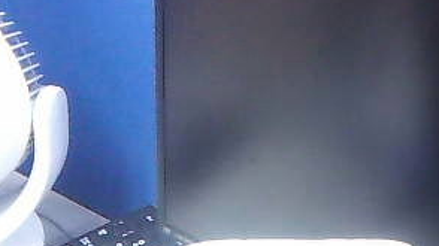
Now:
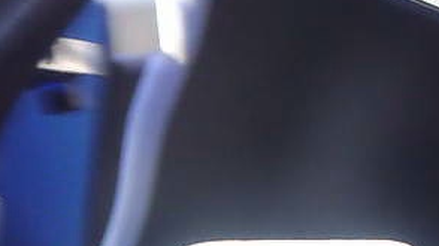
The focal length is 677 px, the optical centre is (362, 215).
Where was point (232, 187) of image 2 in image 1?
[311, 56]
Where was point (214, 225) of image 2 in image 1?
[294, 102]
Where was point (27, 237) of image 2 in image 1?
[105, 133]
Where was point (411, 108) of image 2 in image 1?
out of view
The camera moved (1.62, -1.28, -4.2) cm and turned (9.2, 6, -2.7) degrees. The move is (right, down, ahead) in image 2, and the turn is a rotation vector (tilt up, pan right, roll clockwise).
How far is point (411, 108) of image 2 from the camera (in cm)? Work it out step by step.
Same point in image 1: out of view, so can't triangulate
Depth: about 37.5 cm
